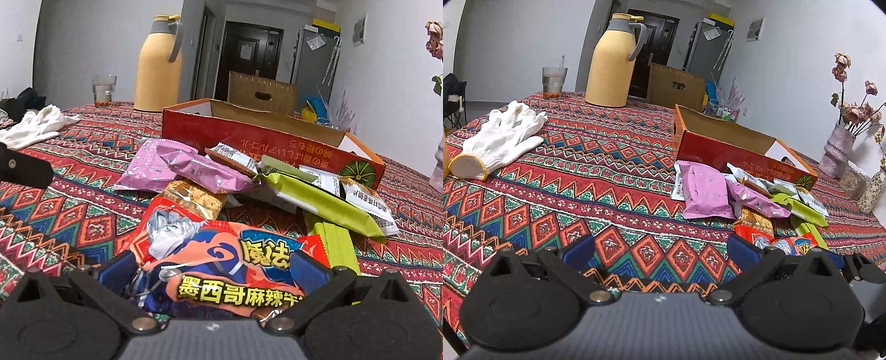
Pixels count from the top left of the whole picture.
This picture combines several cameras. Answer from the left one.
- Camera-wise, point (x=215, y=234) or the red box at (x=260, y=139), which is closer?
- Point (x=215, y=234) sits closer.
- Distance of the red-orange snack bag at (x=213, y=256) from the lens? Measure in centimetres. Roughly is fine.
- That's 12 cm.
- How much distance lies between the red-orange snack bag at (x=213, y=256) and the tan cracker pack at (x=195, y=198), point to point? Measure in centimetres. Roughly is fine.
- Roughly 8 cm in a straight line.
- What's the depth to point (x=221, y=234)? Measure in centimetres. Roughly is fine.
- It's roughly 14 cm from the lens.
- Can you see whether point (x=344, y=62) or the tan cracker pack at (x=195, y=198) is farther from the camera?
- Point (x=344, y=62), I'd say.
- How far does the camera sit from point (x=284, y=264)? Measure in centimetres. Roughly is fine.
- I'd estimate 13 cm.
